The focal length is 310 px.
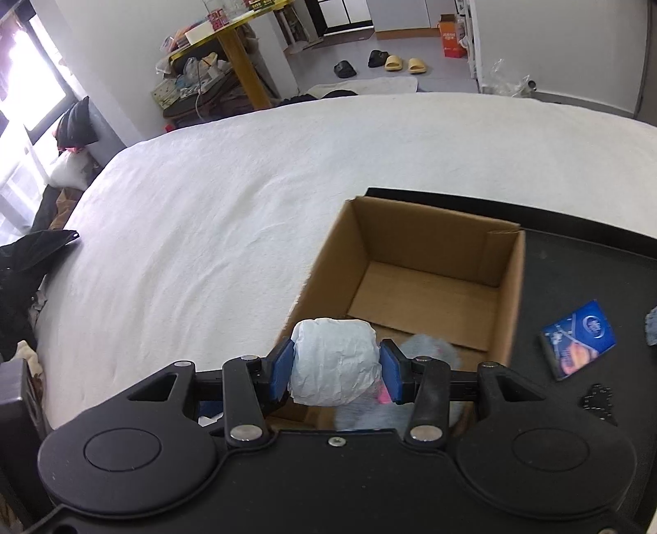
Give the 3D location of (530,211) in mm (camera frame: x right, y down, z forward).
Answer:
(216, -66, 290)

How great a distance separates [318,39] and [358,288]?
3282 millimetres

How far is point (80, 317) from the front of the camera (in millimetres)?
497

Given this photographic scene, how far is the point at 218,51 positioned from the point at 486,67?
4.493ft

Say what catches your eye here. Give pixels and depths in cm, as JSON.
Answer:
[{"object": "black tray", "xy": [574, 246], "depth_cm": 27.8}, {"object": "open cardboard box", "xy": [431, 229], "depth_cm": 26.0}, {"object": "crumpled white wad", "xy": [335, 361], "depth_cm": 12.2}, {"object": "blue packet", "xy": [579, 337], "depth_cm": 21.4}]

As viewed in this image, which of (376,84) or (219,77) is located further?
(376,84)

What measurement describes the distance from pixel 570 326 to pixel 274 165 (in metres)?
0.529

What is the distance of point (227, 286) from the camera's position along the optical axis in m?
0.408

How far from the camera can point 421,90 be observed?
1.423m

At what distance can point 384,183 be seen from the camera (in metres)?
0.435

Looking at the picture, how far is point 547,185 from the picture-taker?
34.8 centimetres

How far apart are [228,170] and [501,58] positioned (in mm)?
1347

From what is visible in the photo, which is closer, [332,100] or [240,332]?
[240,332]

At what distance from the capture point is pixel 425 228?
26.2 centimetres

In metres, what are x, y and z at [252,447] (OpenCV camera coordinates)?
(-0.017, 0.035, 0.052)

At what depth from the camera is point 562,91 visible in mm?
1014

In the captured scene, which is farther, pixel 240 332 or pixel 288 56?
pixel 288 56

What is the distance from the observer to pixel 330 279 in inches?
10.46
